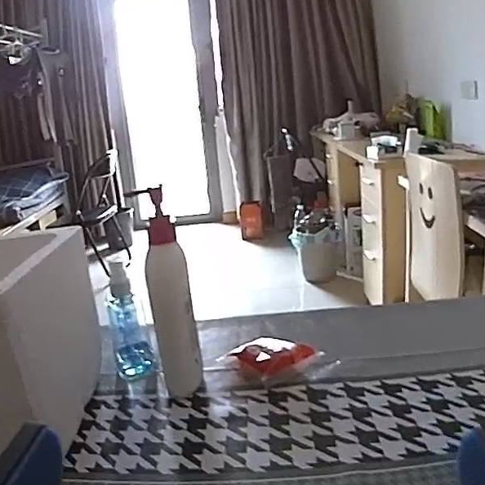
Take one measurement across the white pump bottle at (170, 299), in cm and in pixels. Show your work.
Physical size ≈ 19.5 cm
Endpoints: (152, 189), (187, 396)
Size in pixels = sqrt((187 - 152)^2 + (396 - 189)^2) = 210 px
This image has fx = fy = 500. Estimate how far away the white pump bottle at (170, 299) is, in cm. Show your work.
Depth = focal length * physical size / size in pixels = 500 * 19.5 / 210 = 46.4 cm
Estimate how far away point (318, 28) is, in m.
3.436
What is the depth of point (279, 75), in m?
3.561
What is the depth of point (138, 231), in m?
3.970
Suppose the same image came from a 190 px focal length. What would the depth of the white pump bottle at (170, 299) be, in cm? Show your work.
Depth = focal length * physical size / size in pixels = 190 * 19.5 / 210 = 17.6 cm
